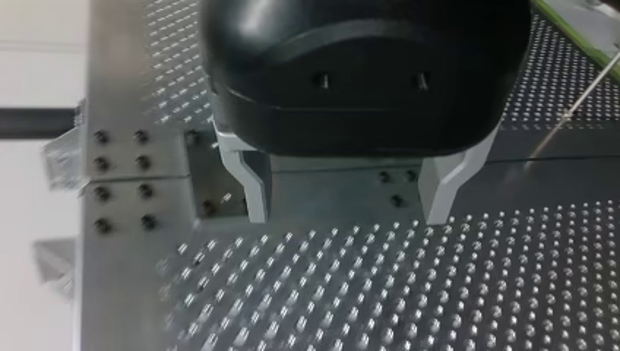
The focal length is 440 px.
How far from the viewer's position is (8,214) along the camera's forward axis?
34.2 centimetres

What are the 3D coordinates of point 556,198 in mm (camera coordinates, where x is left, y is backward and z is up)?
(-257, -475, -9)

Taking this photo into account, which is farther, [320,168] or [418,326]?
[320,168]

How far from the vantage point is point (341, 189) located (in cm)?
40.0

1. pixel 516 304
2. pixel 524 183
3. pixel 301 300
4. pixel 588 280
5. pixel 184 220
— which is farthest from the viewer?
pixel 524 183

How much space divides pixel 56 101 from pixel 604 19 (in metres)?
1.10

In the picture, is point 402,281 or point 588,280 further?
point 588,280

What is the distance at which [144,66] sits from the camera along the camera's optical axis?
445 millimetres

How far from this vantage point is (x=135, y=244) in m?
0.31

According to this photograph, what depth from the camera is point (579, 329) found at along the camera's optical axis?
14.31 inches

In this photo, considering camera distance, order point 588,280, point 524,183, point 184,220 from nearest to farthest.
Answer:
point 184,220 → point 588,280 → point 524,183

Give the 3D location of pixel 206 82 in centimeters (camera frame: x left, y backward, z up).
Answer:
(11.0, -45.5, 10.9)

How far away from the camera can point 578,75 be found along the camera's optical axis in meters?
0.71

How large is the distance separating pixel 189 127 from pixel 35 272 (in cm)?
16.6

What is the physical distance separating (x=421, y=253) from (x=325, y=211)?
89 mm

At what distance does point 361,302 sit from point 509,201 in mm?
215

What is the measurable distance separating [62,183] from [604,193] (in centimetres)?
55.6

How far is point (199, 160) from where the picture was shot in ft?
1.23

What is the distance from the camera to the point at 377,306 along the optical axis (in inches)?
12.91

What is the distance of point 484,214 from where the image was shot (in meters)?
0.43

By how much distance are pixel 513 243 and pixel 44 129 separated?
44.2 cm

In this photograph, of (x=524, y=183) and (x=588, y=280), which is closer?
(x=588, y=280)

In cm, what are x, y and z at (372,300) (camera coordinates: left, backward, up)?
(-4.2, -33.0, -8.2)
